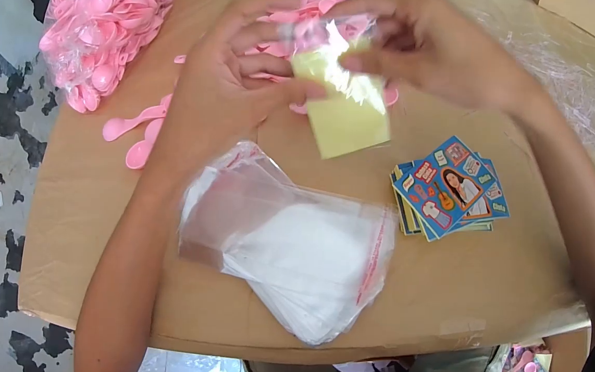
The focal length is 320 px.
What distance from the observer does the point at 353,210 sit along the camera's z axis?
0.272m

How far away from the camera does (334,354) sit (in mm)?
243

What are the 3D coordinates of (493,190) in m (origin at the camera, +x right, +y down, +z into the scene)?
(0.181, 0.000, 0.254)

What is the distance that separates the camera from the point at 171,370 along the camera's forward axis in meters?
0.963

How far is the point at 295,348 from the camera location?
0.805 feet

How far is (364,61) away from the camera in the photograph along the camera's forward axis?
208 mm

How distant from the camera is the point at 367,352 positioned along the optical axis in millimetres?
241

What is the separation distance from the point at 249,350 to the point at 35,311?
11.47 inches

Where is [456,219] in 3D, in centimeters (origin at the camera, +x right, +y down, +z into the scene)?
(13.4, 2.5, 24.4)

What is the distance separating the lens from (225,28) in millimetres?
187

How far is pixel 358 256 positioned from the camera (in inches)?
9.94

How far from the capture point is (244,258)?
0.877 ft

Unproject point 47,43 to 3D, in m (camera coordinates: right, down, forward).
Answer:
(-0.332, -0.211, 0.309)
